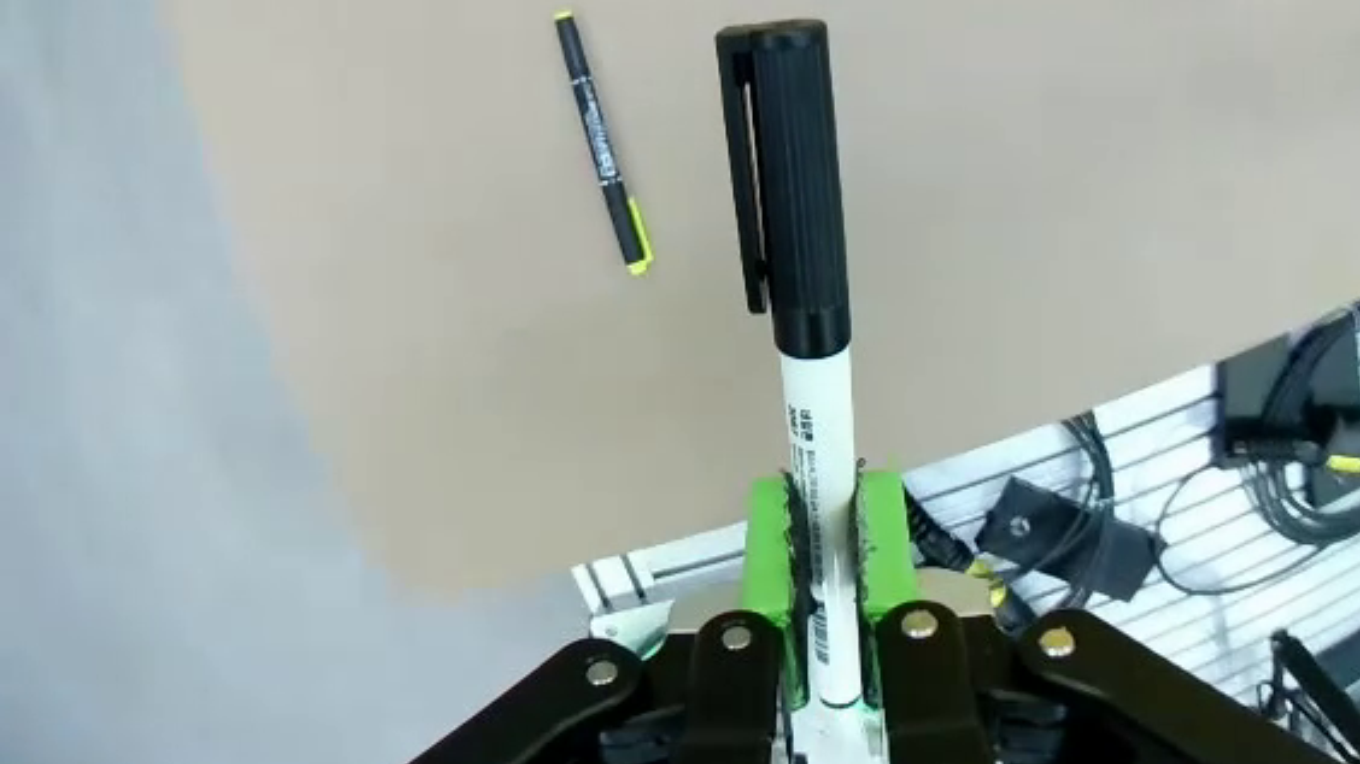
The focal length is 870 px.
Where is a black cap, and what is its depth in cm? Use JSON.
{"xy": [775, 66], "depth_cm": 11.1}
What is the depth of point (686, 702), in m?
0.096
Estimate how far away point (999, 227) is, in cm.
43.4
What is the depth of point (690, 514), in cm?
46.8
